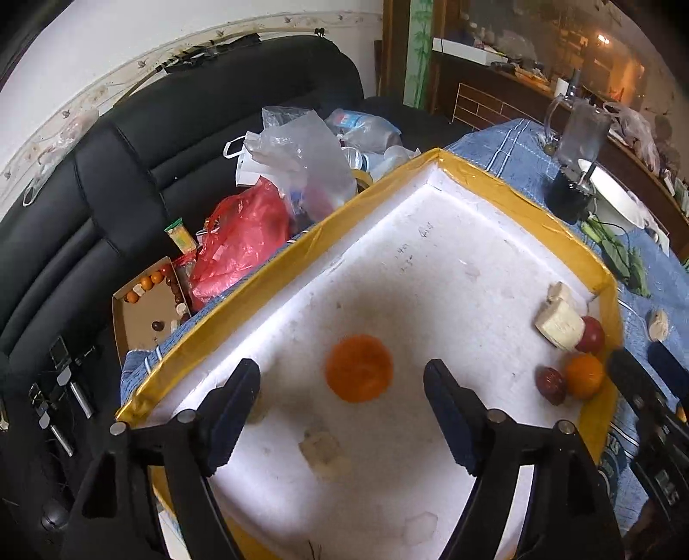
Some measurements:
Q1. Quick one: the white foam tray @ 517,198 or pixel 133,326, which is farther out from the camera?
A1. pixel 133,326

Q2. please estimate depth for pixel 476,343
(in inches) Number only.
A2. 6.2

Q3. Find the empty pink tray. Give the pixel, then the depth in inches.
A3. not in frame

